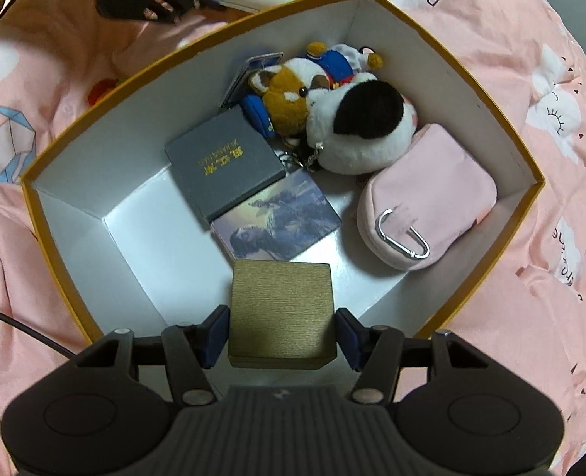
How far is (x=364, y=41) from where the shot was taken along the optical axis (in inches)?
8.16

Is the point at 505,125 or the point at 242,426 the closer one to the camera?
the point at 242,426

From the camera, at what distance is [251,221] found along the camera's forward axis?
21.3 cm

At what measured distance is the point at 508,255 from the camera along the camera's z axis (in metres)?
0.212

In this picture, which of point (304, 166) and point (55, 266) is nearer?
point (55, 266)

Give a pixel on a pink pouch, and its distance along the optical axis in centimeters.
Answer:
[428, 193], 20.1 centimeters

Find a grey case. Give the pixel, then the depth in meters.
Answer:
(227, 164), 0.208 meters

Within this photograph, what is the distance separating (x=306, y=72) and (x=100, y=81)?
20.1 cm

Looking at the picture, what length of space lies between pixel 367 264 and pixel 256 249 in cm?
9.8

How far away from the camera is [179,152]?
0.201 metres

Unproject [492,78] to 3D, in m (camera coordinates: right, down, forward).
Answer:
(0.267, -0.212, 0.269)

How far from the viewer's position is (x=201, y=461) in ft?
0.113

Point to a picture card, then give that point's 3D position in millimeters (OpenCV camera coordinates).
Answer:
(277, 216), at (-12, -16, 217)

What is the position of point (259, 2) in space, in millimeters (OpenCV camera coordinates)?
(-31, -238, 217)

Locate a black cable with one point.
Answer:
[26,328]

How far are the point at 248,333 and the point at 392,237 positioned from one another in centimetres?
12.6

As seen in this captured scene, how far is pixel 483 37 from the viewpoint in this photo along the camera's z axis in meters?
0.266

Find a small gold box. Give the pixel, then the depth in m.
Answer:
(282, 317), 0.128 m

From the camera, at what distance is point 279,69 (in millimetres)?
200

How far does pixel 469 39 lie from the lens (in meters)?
0.268

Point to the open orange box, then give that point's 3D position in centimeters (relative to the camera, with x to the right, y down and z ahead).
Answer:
(493,108), at (15.6, -10.0, 16.6)

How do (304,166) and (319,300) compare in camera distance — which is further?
(304,166)

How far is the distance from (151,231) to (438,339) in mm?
219
